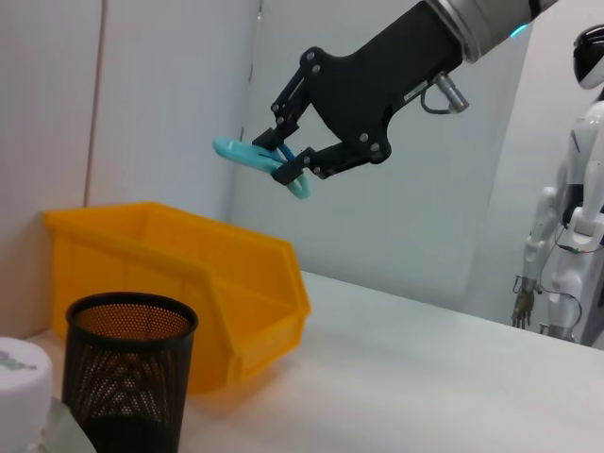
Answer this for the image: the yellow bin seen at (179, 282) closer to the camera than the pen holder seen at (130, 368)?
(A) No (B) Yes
(A)

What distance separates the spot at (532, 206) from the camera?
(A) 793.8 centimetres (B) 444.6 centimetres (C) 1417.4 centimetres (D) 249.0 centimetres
(D)

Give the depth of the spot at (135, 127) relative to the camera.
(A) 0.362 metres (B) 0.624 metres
(B)

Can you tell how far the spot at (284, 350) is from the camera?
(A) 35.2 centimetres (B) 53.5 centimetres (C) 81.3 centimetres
(B)

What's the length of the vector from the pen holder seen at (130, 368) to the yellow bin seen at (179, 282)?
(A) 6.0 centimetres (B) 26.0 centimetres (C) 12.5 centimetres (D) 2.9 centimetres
(C)

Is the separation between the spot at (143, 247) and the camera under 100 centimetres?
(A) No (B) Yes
(B)

